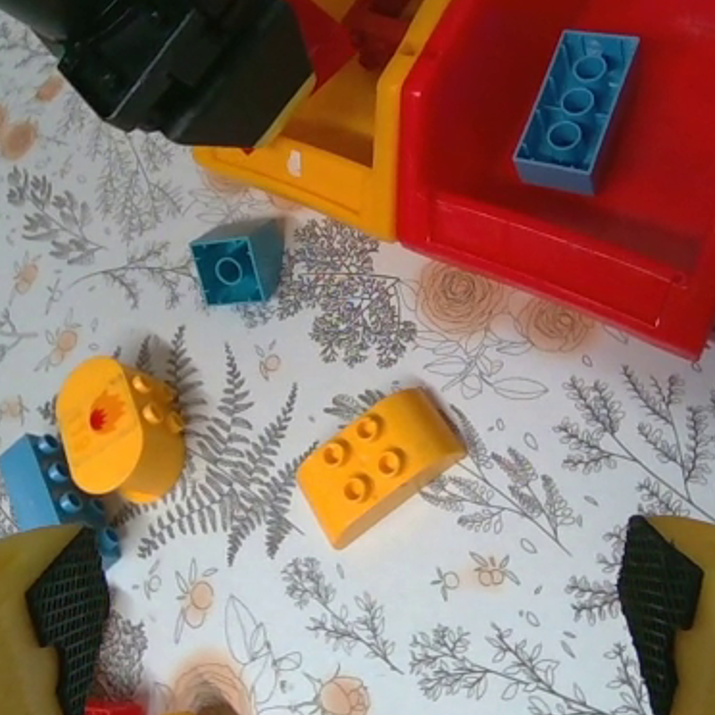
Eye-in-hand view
Q: To crop this photo so the blue brick at (31,473) is cut out but the orange lego at (385,469) stays in, which side should be trimmed: right or left?
A: Left.
Q: If a sideways scanning beam hits the orange lego at (385,469) after the blue brick at (31,473), is it travelling toward the left or right?
A: Right.
Q: Someone who gets it wrong says the blue lego at (577,106) is on which side of the gripper in the camera view, right or left?
A: Left.
Q: Of the two upright gridlines in a rule-of-thirds overlay, which one, right or left, is more distant from the blue lego at (577,106)?
A: Left.
Q: In a NumPy image array indexed as img[row, col] with row 0 at the top, is the row index of the blue brick at (31,473) larger than that of the blue lego at (577,106)?
A: Yes.
